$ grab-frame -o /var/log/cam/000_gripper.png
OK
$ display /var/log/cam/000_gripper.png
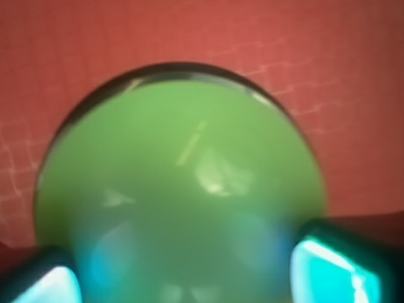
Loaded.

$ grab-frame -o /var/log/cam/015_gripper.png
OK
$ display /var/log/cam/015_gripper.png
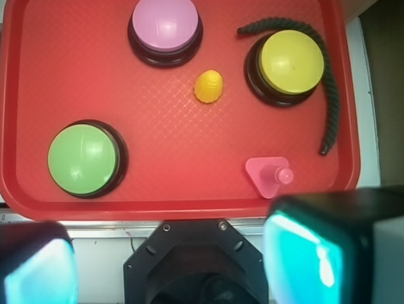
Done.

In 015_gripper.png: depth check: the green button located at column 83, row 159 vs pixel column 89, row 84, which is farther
pixel column 89, row 84
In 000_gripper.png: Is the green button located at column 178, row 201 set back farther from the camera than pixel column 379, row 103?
no
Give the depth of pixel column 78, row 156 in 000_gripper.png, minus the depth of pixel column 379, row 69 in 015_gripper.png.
-24.6 cm
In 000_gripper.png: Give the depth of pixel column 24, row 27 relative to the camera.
8.7 cm
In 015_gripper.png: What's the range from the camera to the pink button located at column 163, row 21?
25.8 cm
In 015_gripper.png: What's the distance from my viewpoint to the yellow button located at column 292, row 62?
27.4 cm
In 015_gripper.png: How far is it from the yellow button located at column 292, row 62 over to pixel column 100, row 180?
23.0 cm
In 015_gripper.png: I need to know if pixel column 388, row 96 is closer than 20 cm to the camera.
no
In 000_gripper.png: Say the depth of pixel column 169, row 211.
6.4 cm
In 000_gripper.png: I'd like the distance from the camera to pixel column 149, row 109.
6.2 cm
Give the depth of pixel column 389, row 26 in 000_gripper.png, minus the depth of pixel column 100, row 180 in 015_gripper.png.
-14.1 cm
